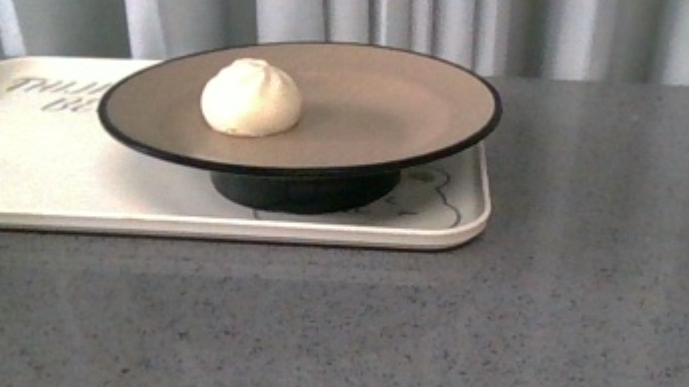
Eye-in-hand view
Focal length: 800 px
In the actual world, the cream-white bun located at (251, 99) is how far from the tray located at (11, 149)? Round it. 7 in
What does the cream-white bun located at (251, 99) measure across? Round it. 2 in
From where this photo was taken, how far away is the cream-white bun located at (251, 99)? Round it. 18 in
